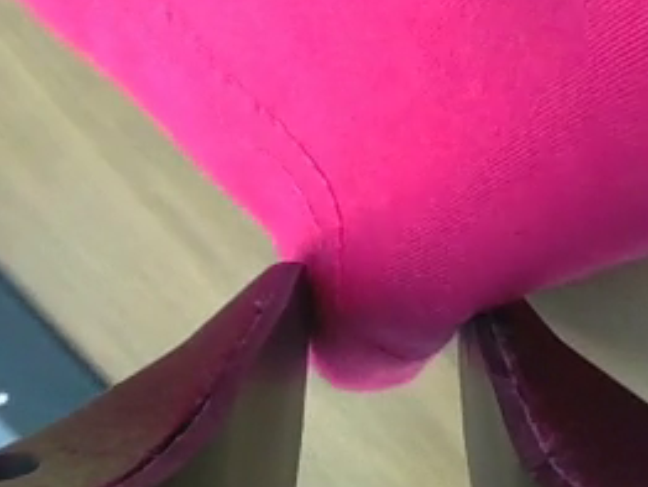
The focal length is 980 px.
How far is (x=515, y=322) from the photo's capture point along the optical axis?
11.3cm

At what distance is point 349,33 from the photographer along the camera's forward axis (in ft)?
0.41

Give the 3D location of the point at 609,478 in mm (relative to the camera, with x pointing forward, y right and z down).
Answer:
(70, 20, 17)

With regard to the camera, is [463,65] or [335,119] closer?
[463,65]

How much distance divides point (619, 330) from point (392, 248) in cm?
3.3

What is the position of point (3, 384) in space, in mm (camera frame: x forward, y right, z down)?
(329, -102, 45)

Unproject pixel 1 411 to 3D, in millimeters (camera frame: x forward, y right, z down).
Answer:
(350, -109, 56)

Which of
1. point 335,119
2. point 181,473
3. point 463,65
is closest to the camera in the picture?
point 181,473

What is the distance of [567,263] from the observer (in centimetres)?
12.2

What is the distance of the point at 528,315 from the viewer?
0.377ft

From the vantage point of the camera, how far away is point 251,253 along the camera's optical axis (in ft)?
0.61

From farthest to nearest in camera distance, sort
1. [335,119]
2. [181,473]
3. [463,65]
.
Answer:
[335,119], [463,65], [181,473]

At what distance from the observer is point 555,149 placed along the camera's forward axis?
0.356ft

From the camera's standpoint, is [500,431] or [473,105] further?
[473,105]

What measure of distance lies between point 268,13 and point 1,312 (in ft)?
0.60

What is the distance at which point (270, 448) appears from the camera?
4.45 inches

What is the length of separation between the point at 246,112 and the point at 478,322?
51mm

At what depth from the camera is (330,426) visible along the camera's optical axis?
8.46 inches

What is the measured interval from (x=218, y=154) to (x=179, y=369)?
0.06 m

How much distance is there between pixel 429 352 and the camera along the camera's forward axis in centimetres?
15.0

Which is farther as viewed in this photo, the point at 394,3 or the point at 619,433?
the point at 394,3

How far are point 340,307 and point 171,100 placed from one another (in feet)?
0.14

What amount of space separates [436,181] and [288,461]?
0.04 metres
